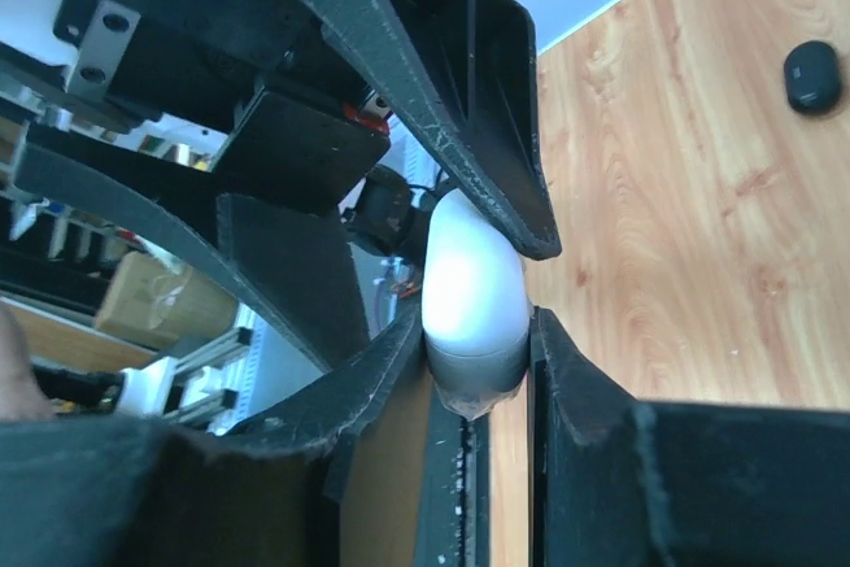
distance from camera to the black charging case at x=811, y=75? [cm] around 42.6 centimeters
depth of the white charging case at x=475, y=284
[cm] around 12.0 centimeters
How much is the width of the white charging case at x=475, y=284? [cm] around 2.4 centimeters
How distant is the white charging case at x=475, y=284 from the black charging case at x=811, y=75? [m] around 0.419 meters
